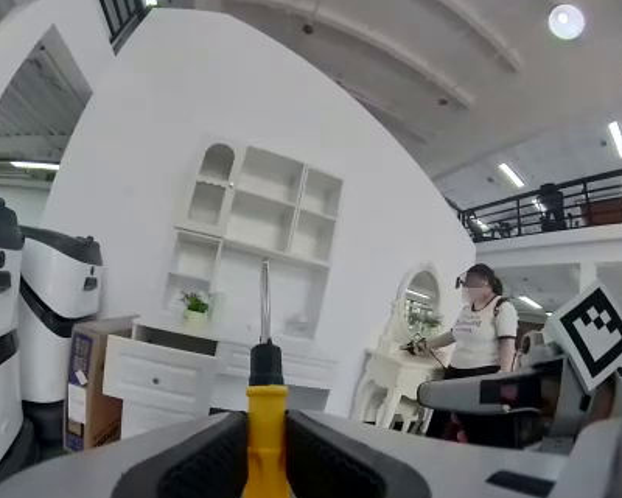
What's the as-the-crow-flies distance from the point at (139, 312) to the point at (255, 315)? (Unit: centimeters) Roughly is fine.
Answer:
~80 centimeters.
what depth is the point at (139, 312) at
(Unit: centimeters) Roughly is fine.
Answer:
~124 centimeters.
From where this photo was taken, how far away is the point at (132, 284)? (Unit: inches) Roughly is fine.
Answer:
~50 inches.
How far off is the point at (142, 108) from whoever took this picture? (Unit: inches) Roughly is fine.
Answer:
~58 inches.
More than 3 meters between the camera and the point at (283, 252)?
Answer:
No.
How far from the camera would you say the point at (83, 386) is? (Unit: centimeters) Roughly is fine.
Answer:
~58 centimeters.
